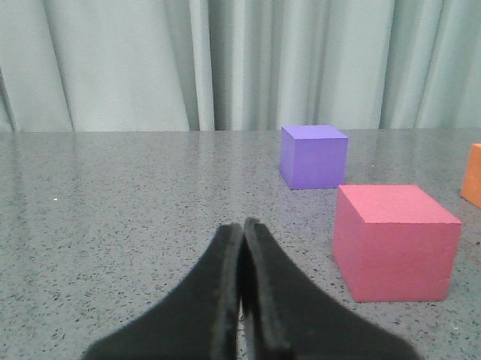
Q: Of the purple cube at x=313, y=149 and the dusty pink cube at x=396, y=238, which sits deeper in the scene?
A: The purple cube is the more distant one.
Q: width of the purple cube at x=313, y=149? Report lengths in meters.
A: Close to 0.079 m.
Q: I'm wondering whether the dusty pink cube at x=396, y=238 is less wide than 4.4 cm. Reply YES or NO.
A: NO
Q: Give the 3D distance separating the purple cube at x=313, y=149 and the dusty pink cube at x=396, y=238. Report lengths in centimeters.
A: Looks like 18.4 cm.
